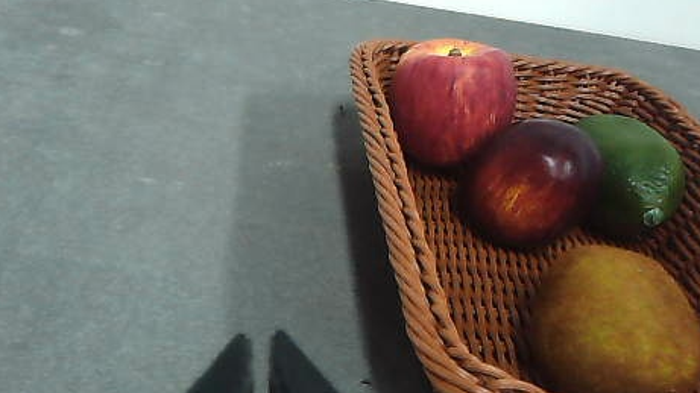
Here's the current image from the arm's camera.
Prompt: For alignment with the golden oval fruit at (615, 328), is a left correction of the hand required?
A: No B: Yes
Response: A: No

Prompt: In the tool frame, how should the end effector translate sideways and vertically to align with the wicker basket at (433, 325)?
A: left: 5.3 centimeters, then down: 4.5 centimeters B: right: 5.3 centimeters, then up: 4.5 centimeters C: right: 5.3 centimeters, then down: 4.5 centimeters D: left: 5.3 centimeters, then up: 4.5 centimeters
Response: C: right: 5.3 centimeters, then down: 4.5 centimeters

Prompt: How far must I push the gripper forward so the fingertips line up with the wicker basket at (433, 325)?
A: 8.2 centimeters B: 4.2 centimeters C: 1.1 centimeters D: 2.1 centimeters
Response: A: 8.2 centimeters

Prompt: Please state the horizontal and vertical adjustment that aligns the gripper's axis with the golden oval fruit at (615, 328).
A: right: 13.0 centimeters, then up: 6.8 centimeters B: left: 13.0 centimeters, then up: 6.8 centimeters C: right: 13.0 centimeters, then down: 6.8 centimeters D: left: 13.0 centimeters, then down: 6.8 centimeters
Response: C: right: 13.0 centimeters, then down: 6.8 centimeters

